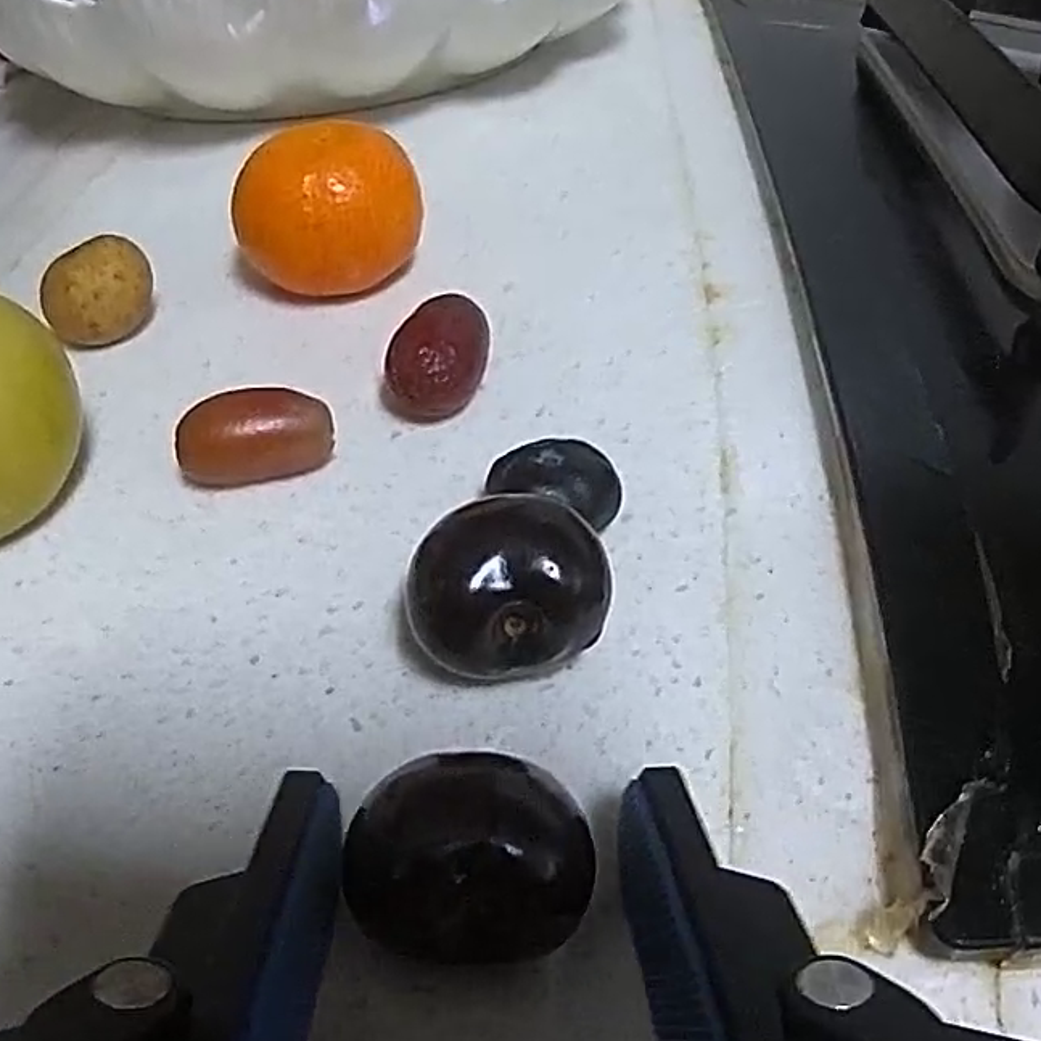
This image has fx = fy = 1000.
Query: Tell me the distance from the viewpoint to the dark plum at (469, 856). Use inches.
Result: ~4.2 inches
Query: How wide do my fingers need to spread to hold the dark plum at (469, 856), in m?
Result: ~0.030 metres
